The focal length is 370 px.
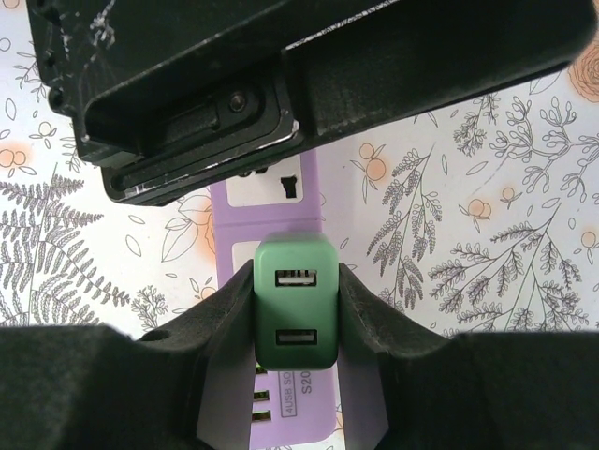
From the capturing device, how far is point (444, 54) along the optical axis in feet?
0.21

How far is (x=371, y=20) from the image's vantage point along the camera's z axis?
0.226 feet

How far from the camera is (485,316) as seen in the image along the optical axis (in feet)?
0.67

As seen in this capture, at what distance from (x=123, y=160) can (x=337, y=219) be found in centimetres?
13.1

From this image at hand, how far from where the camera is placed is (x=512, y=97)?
0.668ft

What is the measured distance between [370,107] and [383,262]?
141 millimetres

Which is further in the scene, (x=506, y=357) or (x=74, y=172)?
(x=74, y=172)

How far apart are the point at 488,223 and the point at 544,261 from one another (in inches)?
1.58

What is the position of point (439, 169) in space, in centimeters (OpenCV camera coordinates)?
(7.6, -3.0, 20.2)

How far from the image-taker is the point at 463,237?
20.4cm

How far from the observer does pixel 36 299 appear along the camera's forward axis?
187 millimetres

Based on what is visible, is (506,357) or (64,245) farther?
(64,245)

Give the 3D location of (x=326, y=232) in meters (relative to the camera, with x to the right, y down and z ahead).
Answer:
(0.013, 0.005, 0.198)

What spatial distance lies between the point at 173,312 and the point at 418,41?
0.570 feet

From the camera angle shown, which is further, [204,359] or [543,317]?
[543,317]

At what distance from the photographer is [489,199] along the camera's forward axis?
20.4cm

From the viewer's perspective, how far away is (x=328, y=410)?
168 millimetres

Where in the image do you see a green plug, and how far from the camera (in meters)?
(294,300), 0.115 meters
